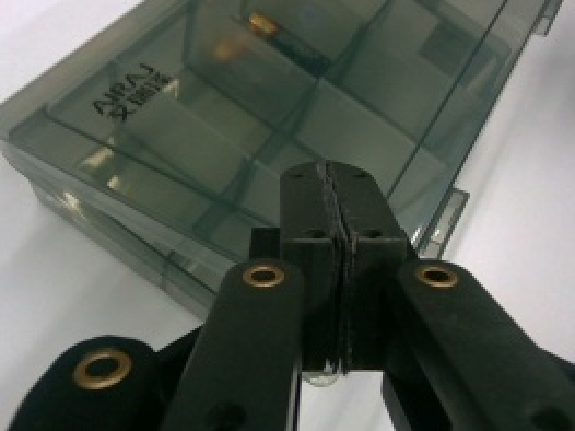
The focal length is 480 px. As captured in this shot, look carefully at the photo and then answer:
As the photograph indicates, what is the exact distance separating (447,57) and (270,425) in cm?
22.3

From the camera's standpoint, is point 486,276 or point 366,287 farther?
point 486,276

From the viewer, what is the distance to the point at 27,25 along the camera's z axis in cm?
22.0

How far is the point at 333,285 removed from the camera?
87 millimetres

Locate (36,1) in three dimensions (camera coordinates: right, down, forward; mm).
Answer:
(-120, -102, 227)

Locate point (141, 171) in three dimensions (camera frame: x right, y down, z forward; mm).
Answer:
(-49, -15, 159)

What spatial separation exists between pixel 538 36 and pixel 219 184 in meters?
0.286

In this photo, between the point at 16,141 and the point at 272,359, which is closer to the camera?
the point at 272,359

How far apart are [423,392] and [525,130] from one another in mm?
257

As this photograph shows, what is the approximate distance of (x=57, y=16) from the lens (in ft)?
0.744

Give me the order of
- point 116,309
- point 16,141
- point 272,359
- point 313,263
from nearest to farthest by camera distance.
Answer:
point 272,359
point 313,263
point 16,141
point 116,309

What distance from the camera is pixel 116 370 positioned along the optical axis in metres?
0.061

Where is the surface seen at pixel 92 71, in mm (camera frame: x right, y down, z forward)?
(-69, -51, 170)

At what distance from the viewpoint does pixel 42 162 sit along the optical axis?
5.83 inches

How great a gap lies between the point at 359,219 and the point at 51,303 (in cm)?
13.3

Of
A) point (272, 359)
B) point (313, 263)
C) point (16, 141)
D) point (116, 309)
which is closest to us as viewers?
point (272, 359)

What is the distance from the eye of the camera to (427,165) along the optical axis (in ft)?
0.640

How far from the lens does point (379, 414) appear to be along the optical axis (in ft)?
0.616

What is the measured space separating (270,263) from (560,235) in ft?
0.760

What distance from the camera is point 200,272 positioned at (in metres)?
0.153

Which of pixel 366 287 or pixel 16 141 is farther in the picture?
pixel 16 141

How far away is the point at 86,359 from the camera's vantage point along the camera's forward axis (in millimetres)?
62

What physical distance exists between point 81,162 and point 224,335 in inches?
4.35
